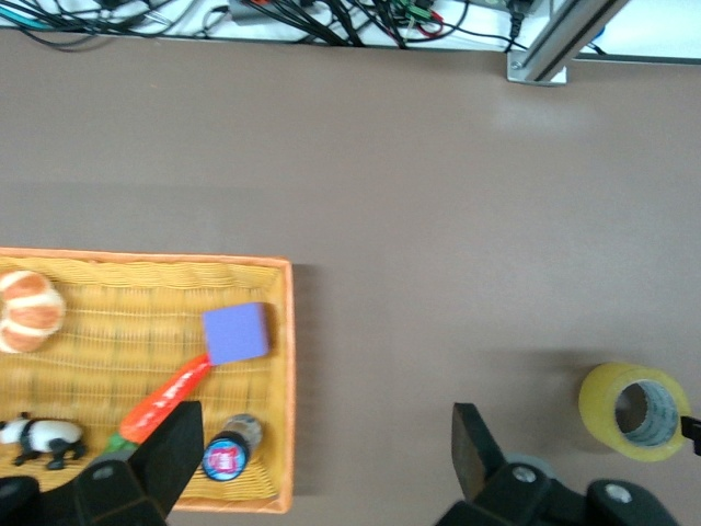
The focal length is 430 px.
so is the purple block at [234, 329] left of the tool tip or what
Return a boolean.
True
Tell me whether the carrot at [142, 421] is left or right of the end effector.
Left.
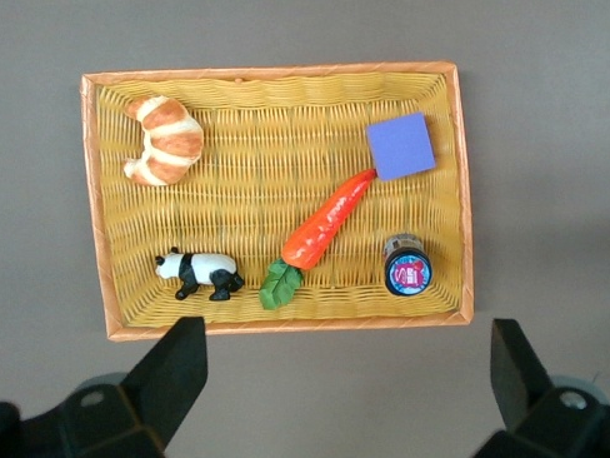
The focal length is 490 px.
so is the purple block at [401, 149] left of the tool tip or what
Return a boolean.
False
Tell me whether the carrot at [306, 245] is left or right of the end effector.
Left.
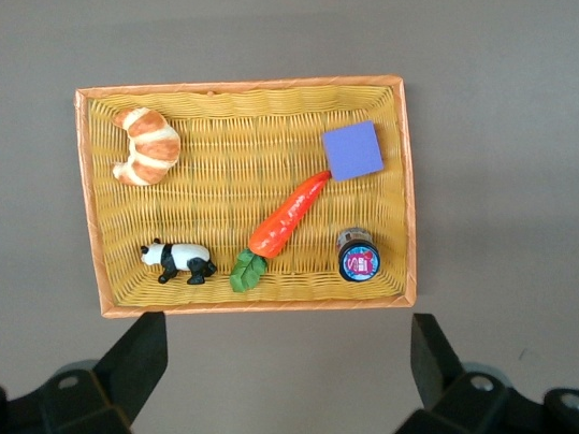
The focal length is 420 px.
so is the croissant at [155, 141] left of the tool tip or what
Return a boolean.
True
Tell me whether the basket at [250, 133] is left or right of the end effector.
Left.
